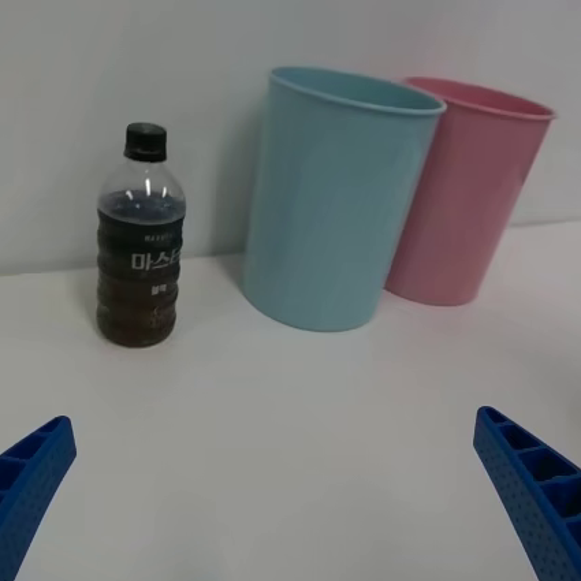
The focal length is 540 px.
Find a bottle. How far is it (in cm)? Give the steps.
Location: (138, 237)
Edges: (139, 348), (142, 123)
Size in pixels = sqrt((142 - 139)**2 + (348 - 123)**2) = 225 px
Actual size ~ 18.6 cm
Depth = focal length * actual size / size in pixels = 540 * 18.6 / 225 = 44.6 cm
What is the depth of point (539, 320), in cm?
60.9
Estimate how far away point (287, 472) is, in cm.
35.8
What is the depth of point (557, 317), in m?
0.622
